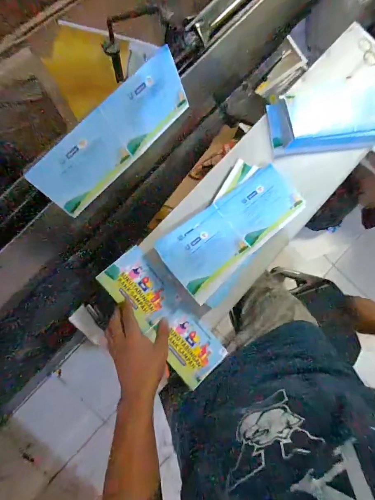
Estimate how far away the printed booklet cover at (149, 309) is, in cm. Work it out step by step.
Edges: (115, 261), (210, 372)
Actual size ≈ 30.6 cm
Size in the image = √((210 - 115)² + (372 - 261)²) = 146 px
Focal length ≈ 280 px
Depth = focal length × actual size / size in the image = 280 × 30.6 / 146 = 58.7 cm
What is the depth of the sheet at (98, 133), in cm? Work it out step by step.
Edges: (47, 196), (179, 74)
Actual size ≈ 30.7 cm
Size in the image = √((179 - 47)² + (196 - 74)²) = 180 px
Depth = focal length × actual size / size in the image = 280 × 30.7 / 180 = 47.8 cm
